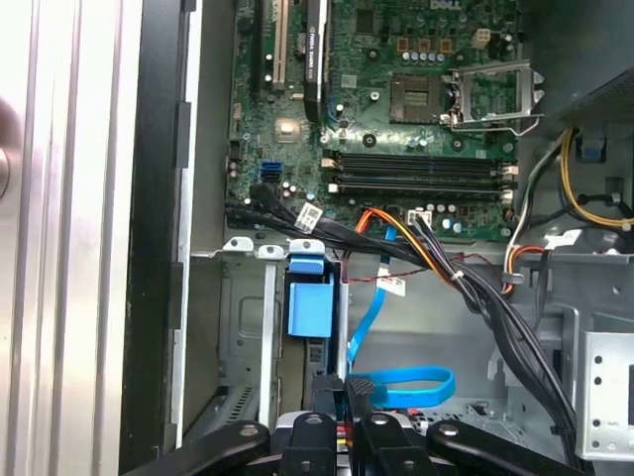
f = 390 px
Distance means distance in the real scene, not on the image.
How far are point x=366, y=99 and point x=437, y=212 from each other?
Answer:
Estimated: 11.4 centimetres.
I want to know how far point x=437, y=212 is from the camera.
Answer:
Maybe 32.9 centimetres.
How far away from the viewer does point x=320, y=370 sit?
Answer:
The depth is 19.7 centimetres.
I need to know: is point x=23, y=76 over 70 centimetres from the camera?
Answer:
nope
